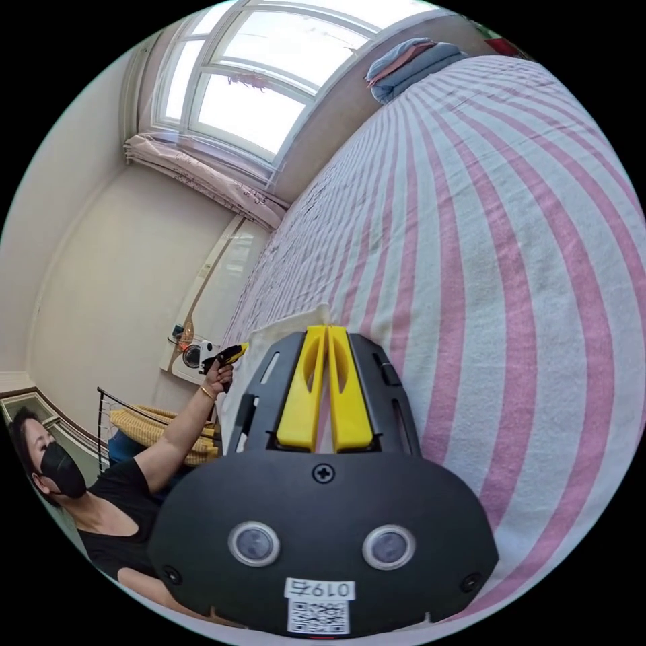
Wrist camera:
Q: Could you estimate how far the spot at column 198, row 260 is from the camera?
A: Maybe 212.5 centimetres.
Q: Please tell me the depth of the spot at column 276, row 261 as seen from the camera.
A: I'd say 118.1 centimetres.
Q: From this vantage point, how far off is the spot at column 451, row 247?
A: About 12.6 centimetres from the camera.
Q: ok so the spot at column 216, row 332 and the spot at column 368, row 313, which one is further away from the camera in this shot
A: The spot at column 216, row 332 is further.
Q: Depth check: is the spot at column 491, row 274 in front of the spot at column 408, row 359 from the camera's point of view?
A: Yes
